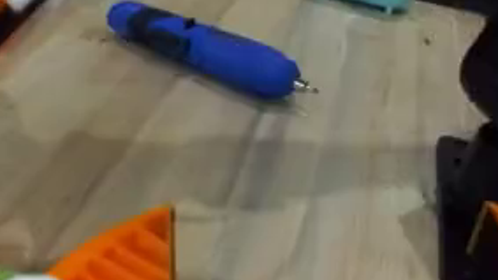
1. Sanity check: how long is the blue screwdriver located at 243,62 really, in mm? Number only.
215
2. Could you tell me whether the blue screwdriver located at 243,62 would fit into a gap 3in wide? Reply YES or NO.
YES
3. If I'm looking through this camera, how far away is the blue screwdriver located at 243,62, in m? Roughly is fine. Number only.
0.58
